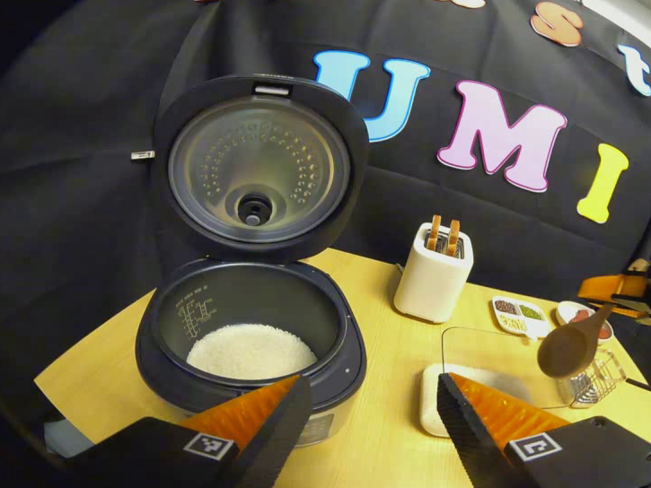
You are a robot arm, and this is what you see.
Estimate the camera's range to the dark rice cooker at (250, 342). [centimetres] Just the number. 36.5
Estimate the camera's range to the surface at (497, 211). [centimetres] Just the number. 72.0
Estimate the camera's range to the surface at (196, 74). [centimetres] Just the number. 74.7
